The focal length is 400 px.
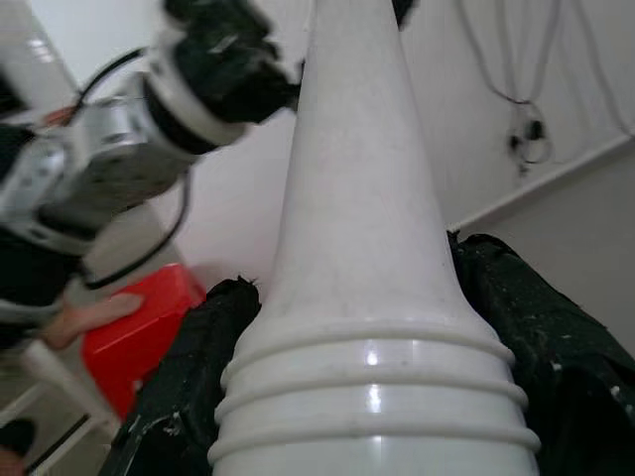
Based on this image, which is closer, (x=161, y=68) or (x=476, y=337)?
(x=476, y=337)

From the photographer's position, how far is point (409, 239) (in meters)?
0.07

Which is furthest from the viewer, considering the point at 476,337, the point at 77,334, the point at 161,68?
the point at 77,334

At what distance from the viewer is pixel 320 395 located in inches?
2.36

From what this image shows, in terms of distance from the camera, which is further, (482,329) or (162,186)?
(162,186)

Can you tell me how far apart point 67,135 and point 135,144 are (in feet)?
0.14

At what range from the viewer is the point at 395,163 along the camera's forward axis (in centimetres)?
7.3

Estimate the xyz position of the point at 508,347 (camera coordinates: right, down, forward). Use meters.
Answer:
(0.031, 0.018, 0.065)

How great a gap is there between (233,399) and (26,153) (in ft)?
0.76

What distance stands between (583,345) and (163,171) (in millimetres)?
225

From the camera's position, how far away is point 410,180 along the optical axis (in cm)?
7.3

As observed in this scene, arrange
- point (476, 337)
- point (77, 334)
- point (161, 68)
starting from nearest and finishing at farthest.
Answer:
point (476, 337)
point (161, 68)
point (77, 334)

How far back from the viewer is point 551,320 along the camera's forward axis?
0.204 feet

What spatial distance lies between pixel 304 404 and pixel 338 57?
72 millimetres

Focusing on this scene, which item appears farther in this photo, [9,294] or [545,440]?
[9,294]

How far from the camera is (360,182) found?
0.07m

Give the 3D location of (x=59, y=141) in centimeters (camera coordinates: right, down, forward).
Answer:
(-14.5, -5.2, 22.1)

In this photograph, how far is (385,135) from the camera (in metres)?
0.08

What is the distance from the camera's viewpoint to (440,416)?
0.06m

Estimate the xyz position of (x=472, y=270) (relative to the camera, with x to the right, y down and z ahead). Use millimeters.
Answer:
(30, 7, 78)

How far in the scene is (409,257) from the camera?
2.53 inches

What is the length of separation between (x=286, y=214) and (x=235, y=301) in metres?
0.02
